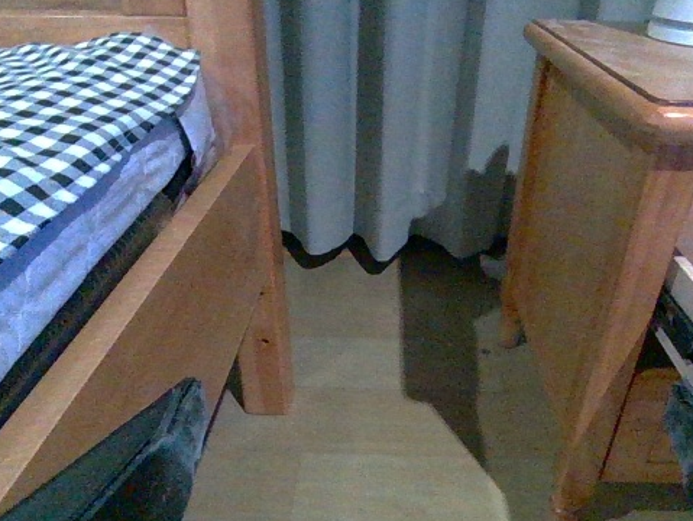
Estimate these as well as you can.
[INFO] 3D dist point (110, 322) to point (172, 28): 0.33 metres
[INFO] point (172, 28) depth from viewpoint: 0.54 metres
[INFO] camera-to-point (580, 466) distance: 0.54 metres
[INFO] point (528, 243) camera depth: 0.70 metres
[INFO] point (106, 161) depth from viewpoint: 0.35 metres
